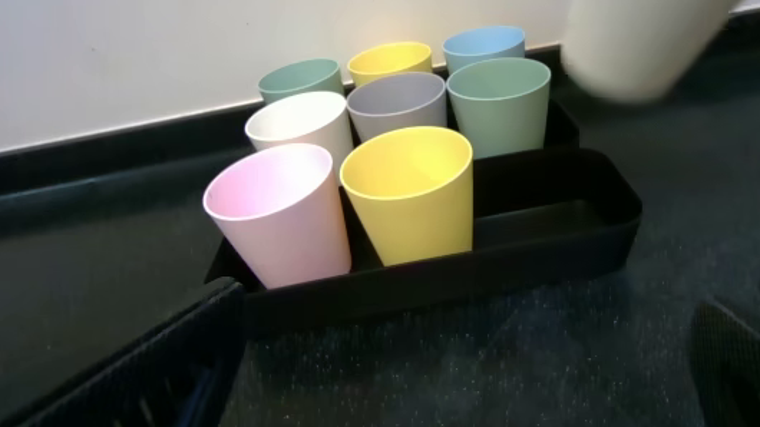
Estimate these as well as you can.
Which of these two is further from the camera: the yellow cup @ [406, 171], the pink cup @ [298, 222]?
The yellow cup
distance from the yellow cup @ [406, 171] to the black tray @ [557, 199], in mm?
114 mm
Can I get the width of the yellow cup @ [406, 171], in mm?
65 mm
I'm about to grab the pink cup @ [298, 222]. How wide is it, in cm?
6.6 cm
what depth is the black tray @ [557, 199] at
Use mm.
333 mm
